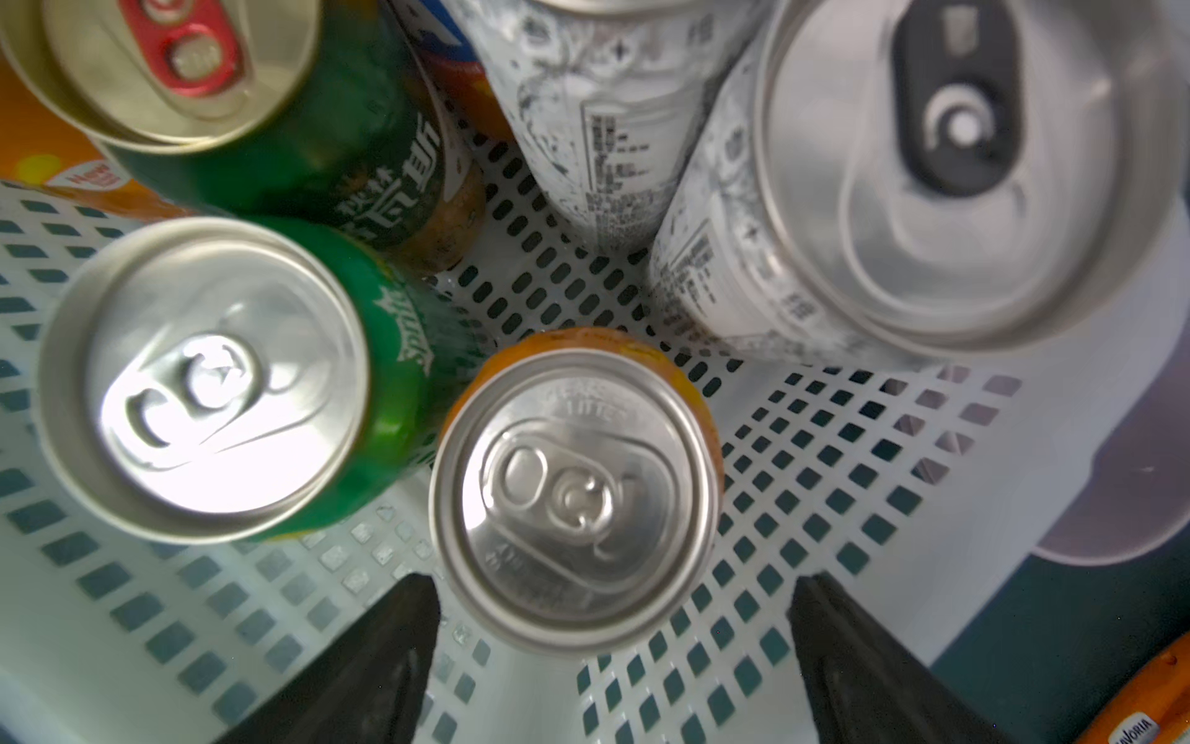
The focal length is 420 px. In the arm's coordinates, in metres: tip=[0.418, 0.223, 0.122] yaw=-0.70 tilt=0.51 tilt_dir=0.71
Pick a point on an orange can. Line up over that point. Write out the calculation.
Orange can: pixel (573, 496)
Going straight down, the gripper lands at: (604, 579)
Offset right in the image ≈ -0.008 m
Offset up in the image ≈ 0.021 m
Image right, in the arm's axes = (cos(yaw), sin(yaw)) = (cos(-0.70), sin(-0.70)) = (0.765, -0.644)
Image up, in the arm's axes = (-sin(yaw), cos(yaw)) = (0.644, 0.765)
Move = offset right × image right + offset up × image up = -0.008 × (0.765, -0.644) + 0.021 × (0.644, 0.765) = (0.007, 0.021) m
Target = tip + move = (0.418, 0.223) + (0.007, 0.021) = (0.425, 0.244) m
Distance to move = √(0.007² + 0.021²) = 0.022 m
Lined up to begin with (within 0.02 m)? 0.022 ≥ 0.02, so no
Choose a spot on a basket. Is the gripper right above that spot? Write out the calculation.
Basket: pixel (837, 452)
Going straight down, the gripper lands at: (604, 579)
Offset right in the image ≈ 0.086 m
Offset up in the image ≈ 0.024 m
Image right, in the arm's axes = (cos(yaw), sin(yaw)) = (cos(-0.70), sin(-0.70)) = (0.765, -0.644)
Image up, in the arm's axes = (-sin(yaw), cos(yaw)) = (0.644, 0.765)
Move = offset right × image right + offset up × image up = 0.086 × (0.765, -0.644) + 0.024 × (0.644, 0.765) = (0.081, -0.037) m
Target = tip + move = (0.418, 0.223) + (0.081, -0.037) = (0.499, 0.186) m
Distance to move = √(0.081² + (-0.037)²) = 0.089 m
Lined up (within 0.02 m)? 0.089 ≥ 0.02, so no
